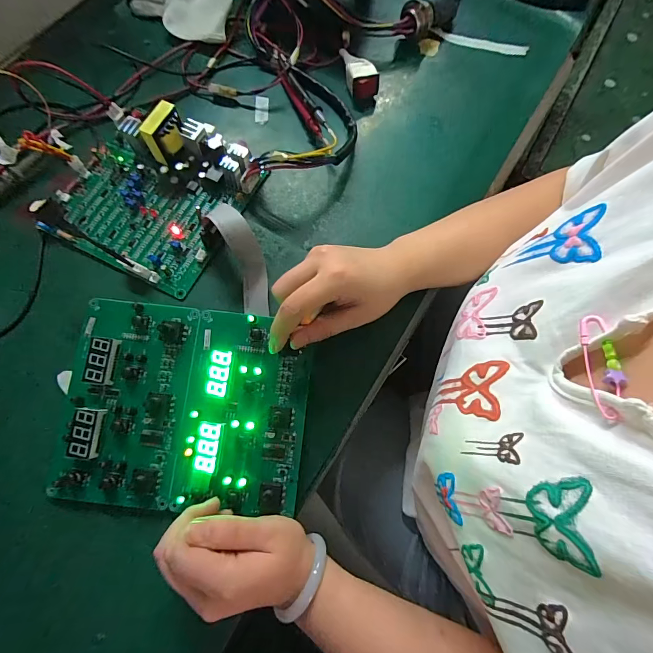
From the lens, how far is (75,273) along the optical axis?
37.2 cm

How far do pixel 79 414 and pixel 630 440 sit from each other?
0.363 metres

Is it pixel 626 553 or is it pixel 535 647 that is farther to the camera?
pixel 535 647

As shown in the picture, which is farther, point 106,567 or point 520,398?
point 106,567

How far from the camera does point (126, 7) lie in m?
0.470

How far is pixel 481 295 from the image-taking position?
0.285 m

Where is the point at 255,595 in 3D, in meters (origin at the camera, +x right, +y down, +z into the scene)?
(-0.046, 0.175, 0.241)

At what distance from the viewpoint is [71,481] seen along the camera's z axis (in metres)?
0.295

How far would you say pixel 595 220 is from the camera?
0.232m

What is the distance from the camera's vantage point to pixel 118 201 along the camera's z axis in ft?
1.274

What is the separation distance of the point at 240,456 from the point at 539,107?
519mm

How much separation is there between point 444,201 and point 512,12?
31.4 centimetres

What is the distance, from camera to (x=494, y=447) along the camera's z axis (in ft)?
0.705

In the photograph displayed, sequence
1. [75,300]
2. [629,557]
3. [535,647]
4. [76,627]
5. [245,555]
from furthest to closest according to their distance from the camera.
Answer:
[75,300] → [76,627] → [245,555] → [535,647] → [629,557]

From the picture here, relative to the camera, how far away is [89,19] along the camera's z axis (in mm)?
455

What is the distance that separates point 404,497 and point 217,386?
0.265m

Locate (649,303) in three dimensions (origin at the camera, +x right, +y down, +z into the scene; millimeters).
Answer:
(164, -12, 187)

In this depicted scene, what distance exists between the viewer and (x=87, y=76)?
1.468 feet

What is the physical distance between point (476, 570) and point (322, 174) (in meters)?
0.375

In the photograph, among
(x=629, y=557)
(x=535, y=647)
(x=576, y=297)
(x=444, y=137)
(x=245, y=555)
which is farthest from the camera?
(x=444, y=137)

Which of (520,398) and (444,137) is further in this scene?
(444,137)

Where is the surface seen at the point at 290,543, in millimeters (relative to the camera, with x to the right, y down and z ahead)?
(-26, 154, 262)

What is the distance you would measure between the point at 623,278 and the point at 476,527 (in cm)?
16.2
